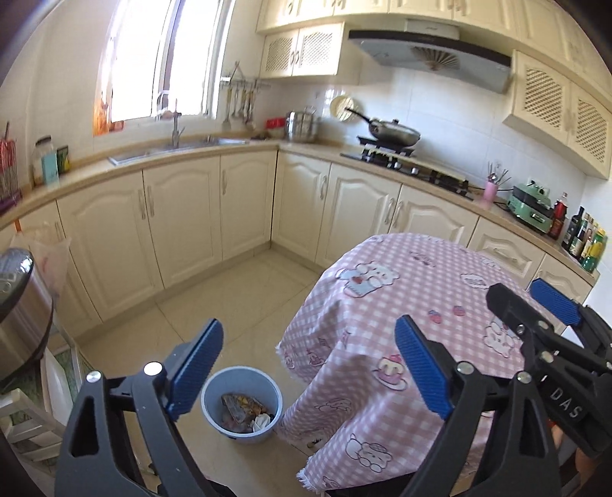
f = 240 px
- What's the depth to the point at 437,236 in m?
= 1.02
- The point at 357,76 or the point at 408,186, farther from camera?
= point at 357,76
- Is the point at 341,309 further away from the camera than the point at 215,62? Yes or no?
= no
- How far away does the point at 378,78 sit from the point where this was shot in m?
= 1.33
